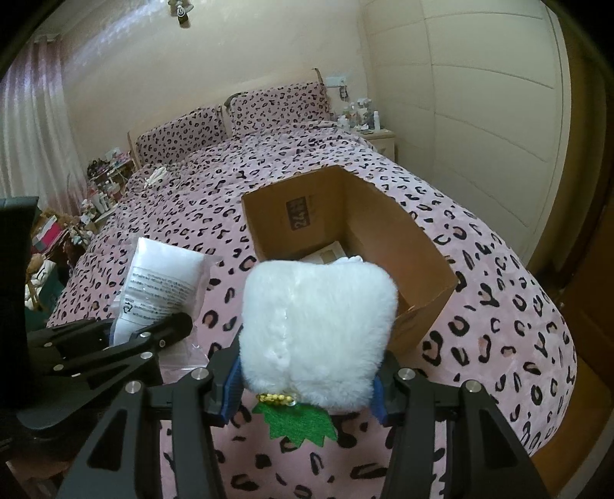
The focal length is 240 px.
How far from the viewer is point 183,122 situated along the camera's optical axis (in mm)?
1336

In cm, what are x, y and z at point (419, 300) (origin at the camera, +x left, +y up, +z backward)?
(-12.9, -4.1, -23.4)

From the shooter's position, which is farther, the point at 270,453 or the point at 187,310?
the point at 270,453

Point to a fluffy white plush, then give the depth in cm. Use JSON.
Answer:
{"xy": [317, 332], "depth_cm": 8.2}

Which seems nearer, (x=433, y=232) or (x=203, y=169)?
(x=433, y=232)

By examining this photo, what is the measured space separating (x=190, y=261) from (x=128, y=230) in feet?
2.827

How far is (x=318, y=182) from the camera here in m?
0.312

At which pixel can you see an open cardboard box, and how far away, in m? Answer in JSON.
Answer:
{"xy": [422, 253], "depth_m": 0.212}

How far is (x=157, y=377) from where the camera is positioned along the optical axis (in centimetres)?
9.3

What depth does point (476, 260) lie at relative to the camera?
1.133 ft

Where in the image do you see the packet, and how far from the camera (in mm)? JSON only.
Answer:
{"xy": [159, 286], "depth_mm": 137}

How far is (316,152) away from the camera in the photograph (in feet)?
2.995

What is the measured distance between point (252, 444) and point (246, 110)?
1784 millimetres

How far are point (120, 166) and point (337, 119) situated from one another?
1843 millimetres

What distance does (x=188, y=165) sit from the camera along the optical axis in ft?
3.970

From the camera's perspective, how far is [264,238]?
1.127 feet

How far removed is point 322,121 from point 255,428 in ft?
5.240

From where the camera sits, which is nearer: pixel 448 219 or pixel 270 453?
pixel 270 453

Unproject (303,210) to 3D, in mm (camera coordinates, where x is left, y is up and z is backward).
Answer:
(-2, 77, -337)

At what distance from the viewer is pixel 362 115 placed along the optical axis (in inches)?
62.10
